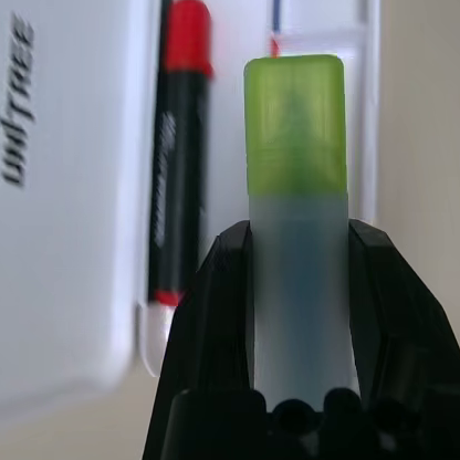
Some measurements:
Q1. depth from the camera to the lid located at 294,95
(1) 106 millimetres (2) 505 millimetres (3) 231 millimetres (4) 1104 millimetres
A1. (1) 106 millimetres

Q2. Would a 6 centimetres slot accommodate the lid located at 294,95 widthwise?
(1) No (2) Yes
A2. (2) Yes

